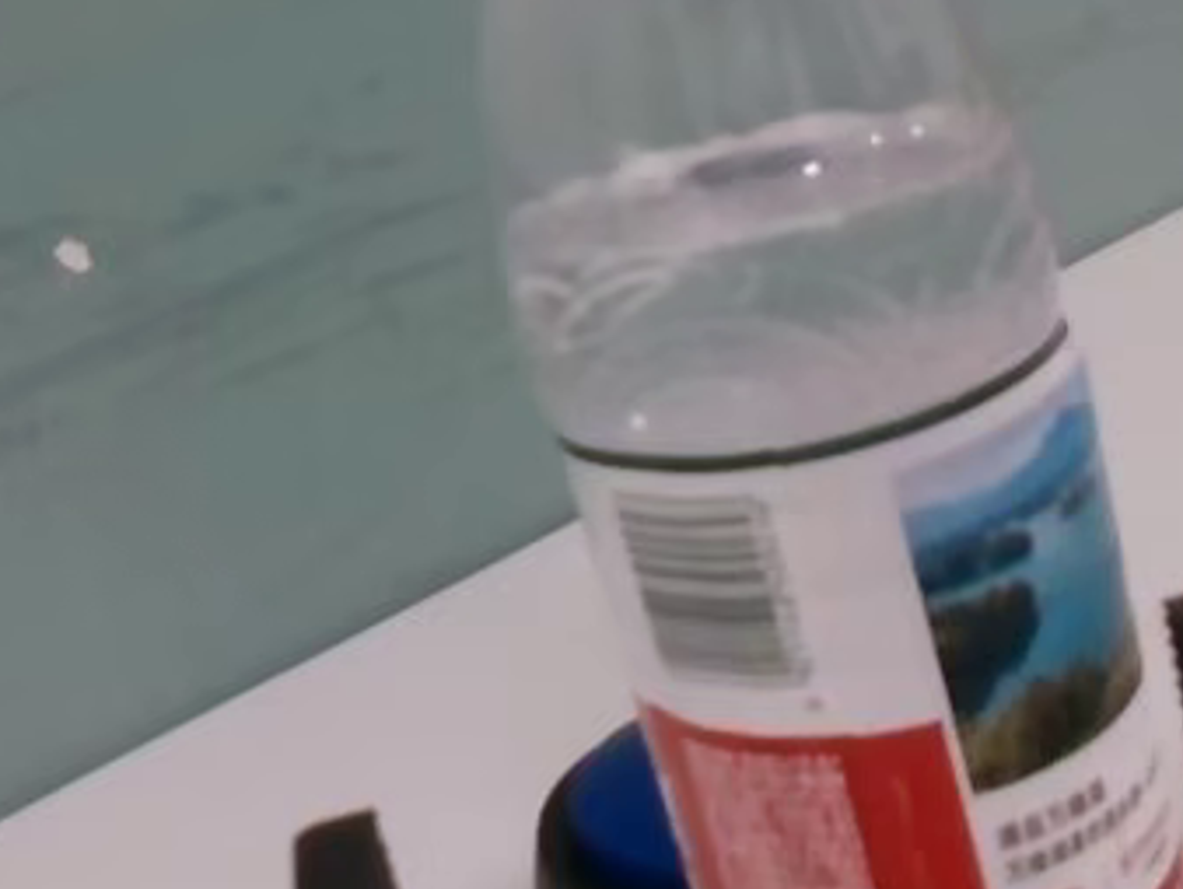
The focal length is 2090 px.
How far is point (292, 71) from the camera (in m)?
0.541
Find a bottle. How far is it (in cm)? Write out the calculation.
Pixel: (778, 250)
Endpoints: (518, 327), (1029, 181)
Size in the image = √((1029 − 518)² + (327 − 181)²) = 531 px
Physical size ≈ 6.2 cm
Distance from the camera = focal length × physical size / size in the image = 2090 × 6.2 / 531 = 24.4 cm
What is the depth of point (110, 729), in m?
0.536
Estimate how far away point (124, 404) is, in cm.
52.8
